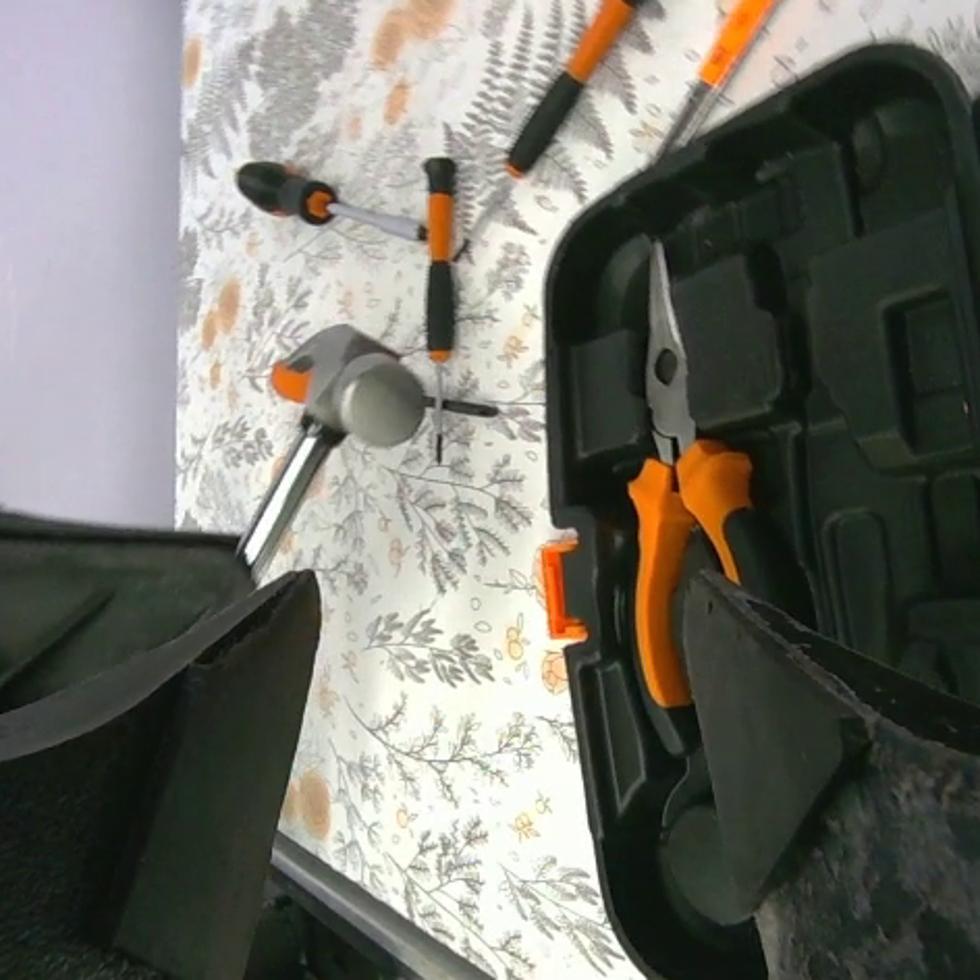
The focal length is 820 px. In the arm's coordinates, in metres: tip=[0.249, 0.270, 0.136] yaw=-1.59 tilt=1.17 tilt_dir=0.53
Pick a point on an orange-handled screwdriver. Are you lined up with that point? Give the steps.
Orange-handled screwdriver: pixel (742, 25)
Going straight down, the gripper lands at: (837, 566)
Error right in the picture ≈ -0.032 m
Error up in the picture ≈ 0.170 m
Picture right, in the arm's axes = (cos(yaw), sin(yaw)) = (cos(-1.59), sin(-1.59)) = (-0.019, -1.000)
Picture up, in the arm's axes = (-sin(yaw), cos(yaw)) = (1.000, -0.019)
Move = error right × picture right + error up × picture up = -0.032 × (-0.019, -1.000) + 0.170 × (1.000, -0.019) = (0.171, 0.029) m
Target = tip + move = (0.249, 0.270) + (0.171, 0.029) = (0.420, 0.299) m
Distance to move = √(0.171² + 0.029²) = 0.173 m
Lined up (within 0.02 m)? 0.173 ≥ 0.02, so no
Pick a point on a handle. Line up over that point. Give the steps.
Handle: pixel (665, 522)
Going straight down, the gripper lands at: (837, 566)
Error right in the picture ≈ -0.049 m
Error up in the picture ≈ 0.012 m
Picture right, in the arm's axes = (cos(yaw), sin(yaw)) = (cos(-1.59), sin(-1.59)) = (-0.019, -1.000)
Picture up, in the arm's axes = (-sin(yaw), cos(yaw)) = (1.000, -0.019)
Move = error right × picture right + error up × picture up = -0.049 × (-0.019, -1.000) + 0.012 × (1.000, -0.019) = (0.013, 0.049) m
Target = tip + move = (0.249, 0.270) + (0.013, 0.049) = (0.262, 0.319) m
Distance to move = √(0.013² + 0.049²) = 0.051 m
Lined up already (within 0.02 m)? 0.051 ≥ 0.02, so no
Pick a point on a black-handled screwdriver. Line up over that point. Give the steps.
Black-handled screwdriver: pixel (439, 169)
Going straight down, the gripper lands at: (837, 566)
Error right in the picture ≈ -0.190 m
Error up in the picture ≈ 0.175 m
Picture right, in the arm's axes = (cos(yaw), sin(yaw)) = (cos(-1.59), sin(-1.59)) = (-0.019, -1.000)
Picture up, in the arm's axes = (-sin(yaw), cos(yaw)) = (1.000, -0.019)
Move = error right × picture right + error up × picture up = -0.190 × (-0.019, -1.000) + 0.175 × (1.000, -0.019) = (0.179, 0.187) m
Target = tip + move = (0.249, 0.270) + (0.179, 0.187) = (0.428, 0.457) m
Distance to move = √(0.179² + 0.187²) = 0.259 m
Lined up already (within 0.02 m)? 0.259 ≥ 0.02, so no
